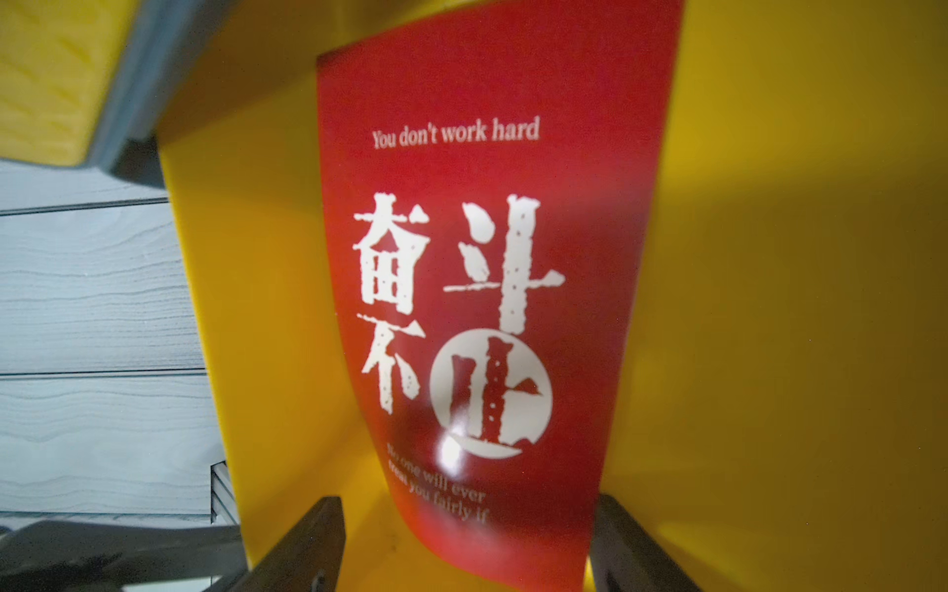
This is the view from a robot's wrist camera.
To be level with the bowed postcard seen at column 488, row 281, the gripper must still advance 1.5 cm.
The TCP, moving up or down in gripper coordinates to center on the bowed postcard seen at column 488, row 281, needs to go 5.7 cm up.
